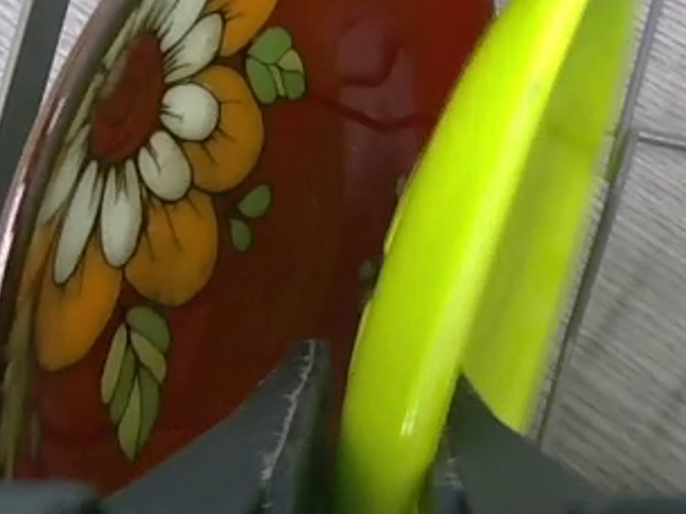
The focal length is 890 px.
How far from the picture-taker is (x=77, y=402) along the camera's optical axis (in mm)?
117

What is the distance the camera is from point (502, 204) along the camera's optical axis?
0.097 m

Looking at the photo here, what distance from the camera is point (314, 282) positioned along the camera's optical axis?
0.510ft

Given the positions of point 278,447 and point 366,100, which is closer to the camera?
point 278,447

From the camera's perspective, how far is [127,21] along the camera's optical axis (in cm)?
10.8

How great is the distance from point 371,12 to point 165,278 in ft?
0.189

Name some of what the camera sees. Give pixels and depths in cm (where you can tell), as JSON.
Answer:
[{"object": "red floral plate", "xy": [215, 152], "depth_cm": 12.9}, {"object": "lime-green plate", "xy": [515, 197]}]

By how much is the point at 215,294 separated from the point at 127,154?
0.096 ft

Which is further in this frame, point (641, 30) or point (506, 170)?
point (641, 30)

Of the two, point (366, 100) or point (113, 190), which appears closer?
point (113, 190)

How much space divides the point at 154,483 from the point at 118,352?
0.128ft

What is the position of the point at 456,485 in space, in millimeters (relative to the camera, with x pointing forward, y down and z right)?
(84, 22, 11)

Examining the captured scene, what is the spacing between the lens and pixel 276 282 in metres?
0.147

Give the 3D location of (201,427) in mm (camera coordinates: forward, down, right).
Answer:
(138, 26, -22)

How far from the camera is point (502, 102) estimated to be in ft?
0.328

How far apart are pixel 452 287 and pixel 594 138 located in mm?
88

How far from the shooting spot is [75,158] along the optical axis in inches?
4.20

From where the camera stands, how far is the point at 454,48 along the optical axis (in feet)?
0.548
